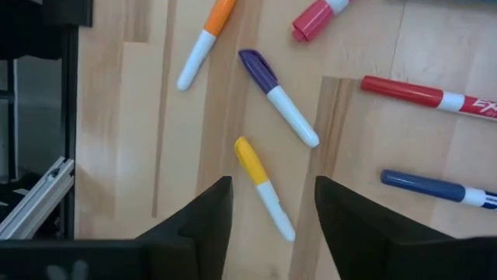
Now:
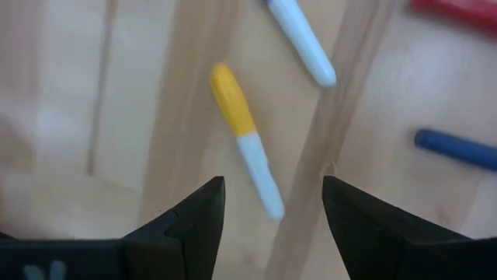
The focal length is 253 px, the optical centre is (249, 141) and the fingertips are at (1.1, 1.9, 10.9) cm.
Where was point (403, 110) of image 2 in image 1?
[369, 159]
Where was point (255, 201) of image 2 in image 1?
[272, 228]
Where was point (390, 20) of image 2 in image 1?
[351, 97]
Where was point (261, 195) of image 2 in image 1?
[276, 223]
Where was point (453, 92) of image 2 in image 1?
[402, 144]
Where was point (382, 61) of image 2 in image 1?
[350, 126]
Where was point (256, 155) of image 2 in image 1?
[270, 196]
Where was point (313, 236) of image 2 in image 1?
[319, 255]
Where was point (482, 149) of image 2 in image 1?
[429, 183]
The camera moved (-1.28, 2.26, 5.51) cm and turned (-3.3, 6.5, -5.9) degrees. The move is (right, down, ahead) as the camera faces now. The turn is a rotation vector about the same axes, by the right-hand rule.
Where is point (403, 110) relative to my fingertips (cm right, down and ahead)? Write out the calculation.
Same point in image 1: (369, 159)
Lens distortion: small
Without the rotation = (369, 159) rotated by (3.3, -6.5, 5.9) degrees = (334, 154)
Parallax in x = 334 - 403 = -69 px
Pixels from centre = 334 - 249 = 85 px
Depth = (focal length * move right - pixels from centre * move ahead) / parallax = (253 * (-1.28) - 85 * 5.51) / (-69) = (-323.84 - 468.35) / (-69) = -792.19 / (-69) = 11.5 cm
Right of the camera = (x - centre x) * depth / focal length = (403 - 249) * 11.5 / 253 = 7.0 cm
Down from the camera = (y - centre y) * depth / focal length = (110 - 141) * 11.5 / 253 = -1.4 cm
Offset = (right, down, depth) - fingertips = (7.0, -1.4, 11.5) - (1.1, 1.9, 10.9) = (5.9, -3.3, 0.6) cm
Is that point where the fingertips would close? no
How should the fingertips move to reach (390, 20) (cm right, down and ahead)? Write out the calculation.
Same point in image 1: (351, 97)
Lens distortion: small
Without the rotation = (351, 97) rotated by (3.3, -6.5, 5.9) degrees = (324, 93)
Parallax in y = 93 - 20 = 73 px
Pixels from centre = 93 - 141 = -48 px
Depth = (focal length * move down - pixels from centre * move ahead) / parallax = (253 * 2.26 - (-48) * 5.51) / 73 = (571.78 - (-264.48)) / 73 = 836.26 / 73 = 11.5 cm
Right of the camera = (x - centre x) * depth / focal length = (390 - 249) * 11.5 / 253 = 6.4 cm
Down from the camera = (y - centre y) * depth / focal length = (20 - 141) * 11.5 / 253 = -5.5 cm
Offset = (right, down, depth) - fingertips = (6.4, -5.5, 11.5) - (1.1, 1.9, 10.9) = (5.3, -7.4, 0.6) cm
Is that point where the fingertips would close? no
